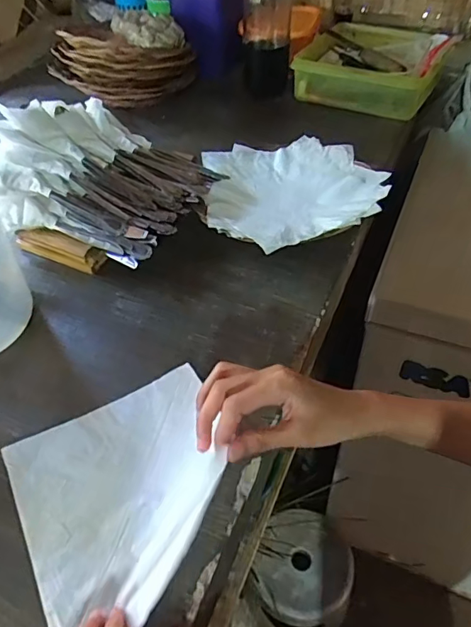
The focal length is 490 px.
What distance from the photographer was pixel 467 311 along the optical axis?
0.66m

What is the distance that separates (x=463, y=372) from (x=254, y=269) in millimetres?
354

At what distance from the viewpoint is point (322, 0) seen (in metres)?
1.05

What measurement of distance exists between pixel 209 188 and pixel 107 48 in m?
0.36

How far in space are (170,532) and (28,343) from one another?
0.830 ft

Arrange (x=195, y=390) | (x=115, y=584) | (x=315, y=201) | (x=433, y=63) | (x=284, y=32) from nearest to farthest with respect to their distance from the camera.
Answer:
(x=115, y=584) → (x=195, y=390) → (x=315, y=201) → (x=433, y=63) → (x=284, y=32)

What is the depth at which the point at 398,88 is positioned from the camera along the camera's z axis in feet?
2.61

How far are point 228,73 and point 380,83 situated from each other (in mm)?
270

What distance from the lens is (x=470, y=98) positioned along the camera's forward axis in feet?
3.13

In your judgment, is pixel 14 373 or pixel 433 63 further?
pixel 433 63

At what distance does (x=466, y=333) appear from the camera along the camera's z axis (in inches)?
26.09

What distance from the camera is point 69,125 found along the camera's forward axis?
1.998ft

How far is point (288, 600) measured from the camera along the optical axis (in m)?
1.04

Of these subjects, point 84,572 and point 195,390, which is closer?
point 84,572

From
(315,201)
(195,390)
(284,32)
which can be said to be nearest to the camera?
(195,390)

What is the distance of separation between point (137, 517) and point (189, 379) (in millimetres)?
126

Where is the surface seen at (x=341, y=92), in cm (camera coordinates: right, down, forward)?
(18.3, -38.4, 84.2)

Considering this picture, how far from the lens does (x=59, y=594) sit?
0.34m

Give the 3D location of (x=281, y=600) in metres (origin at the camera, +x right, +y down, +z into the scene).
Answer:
(0.096, 0.601, 1.043)

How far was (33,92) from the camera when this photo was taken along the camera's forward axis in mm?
1011

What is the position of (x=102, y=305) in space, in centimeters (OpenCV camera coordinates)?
(-14.7, -1.0, 54.1)

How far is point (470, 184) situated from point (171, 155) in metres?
0.60
